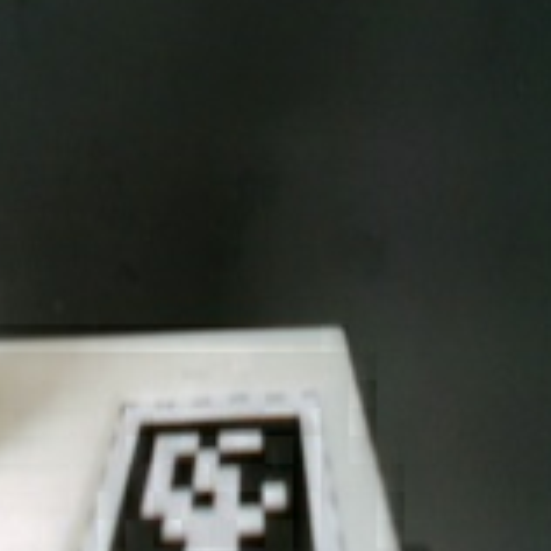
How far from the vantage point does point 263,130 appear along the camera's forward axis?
0.126 metres

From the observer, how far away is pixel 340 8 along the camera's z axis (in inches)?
4.80

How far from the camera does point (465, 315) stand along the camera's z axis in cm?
13.6

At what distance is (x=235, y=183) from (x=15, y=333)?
0.057 metres

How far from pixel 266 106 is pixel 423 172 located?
0.038 meters

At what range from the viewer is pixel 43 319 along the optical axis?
0.432 ft

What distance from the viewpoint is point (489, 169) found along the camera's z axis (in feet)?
0.426

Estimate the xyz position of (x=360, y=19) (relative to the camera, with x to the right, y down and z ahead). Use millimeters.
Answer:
(19, -32, 123)

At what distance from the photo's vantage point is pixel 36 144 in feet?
0.408

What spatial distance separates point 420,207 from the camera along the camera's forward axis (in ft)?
0.429

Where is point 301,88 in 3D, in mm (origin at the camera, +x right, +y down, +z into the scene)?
(6, -24, 125)

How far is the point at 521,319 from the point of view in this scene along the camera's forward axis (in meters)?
0.137

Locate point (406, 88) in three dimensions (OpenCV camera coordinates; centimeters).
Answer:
(3.0, -2.4, 12.6)

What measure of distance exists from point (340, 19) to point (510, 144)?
0.143 ft

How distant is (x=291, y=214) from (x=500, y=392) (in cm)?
6.0

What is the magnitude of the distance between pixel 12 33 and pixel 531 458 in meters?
0.138

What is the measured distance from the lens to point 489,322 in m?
0.137

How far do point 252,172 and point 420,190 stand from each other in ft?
0.129
